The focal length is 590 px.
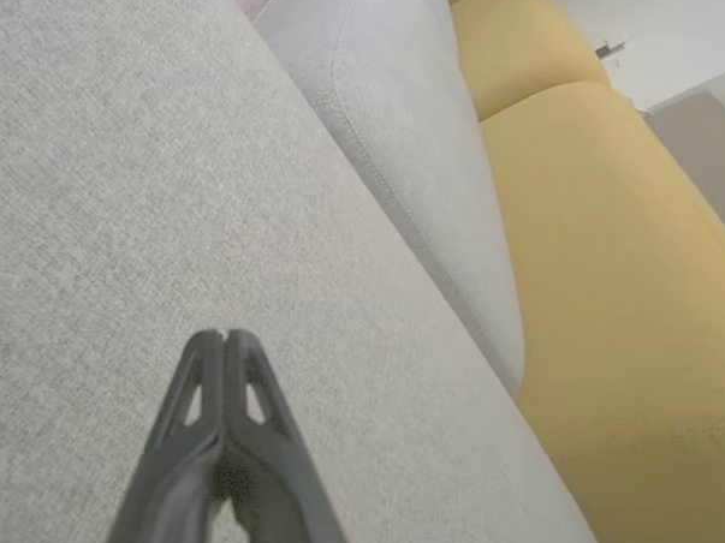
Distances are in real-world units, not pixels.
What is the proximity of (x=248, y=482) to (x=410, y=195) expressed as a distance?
2.208 feet

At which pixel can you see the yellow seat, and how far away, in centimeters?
(653, 318), 98.1 centimeters

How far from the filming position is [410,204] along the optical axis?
0.732 m

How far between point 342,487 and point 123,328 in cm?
12.0

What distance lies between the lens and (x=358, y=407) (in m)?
0.279

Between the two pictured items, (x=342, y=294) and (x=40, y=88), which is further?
(x=342, y=294)

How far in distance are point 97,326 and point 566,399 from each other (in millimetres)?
873

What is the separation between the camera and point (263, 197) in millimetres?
282

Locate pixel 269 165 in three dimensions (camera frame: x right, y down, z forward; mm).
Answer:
(-47, -55, 303)

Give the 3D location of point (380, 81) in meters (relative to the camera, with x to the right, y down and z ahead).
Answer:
(0.019, -0.237, 0.764)

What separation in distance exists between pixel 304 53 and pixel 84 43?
1.821 feet

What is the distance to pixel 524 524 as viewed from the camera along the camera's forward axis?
426mm

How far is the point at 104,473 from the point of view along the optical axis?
0.483 feet

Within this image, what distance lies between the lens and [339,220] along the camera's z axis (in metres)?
0.357

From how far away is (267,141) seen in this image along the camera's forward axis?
313 millimetres

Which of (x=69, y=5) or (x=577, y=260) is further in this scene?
(x=577, y=260)

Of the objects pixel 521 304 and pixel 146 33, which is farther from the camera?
pixel 521 304

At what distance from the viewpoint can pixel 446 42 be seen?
155.1cm
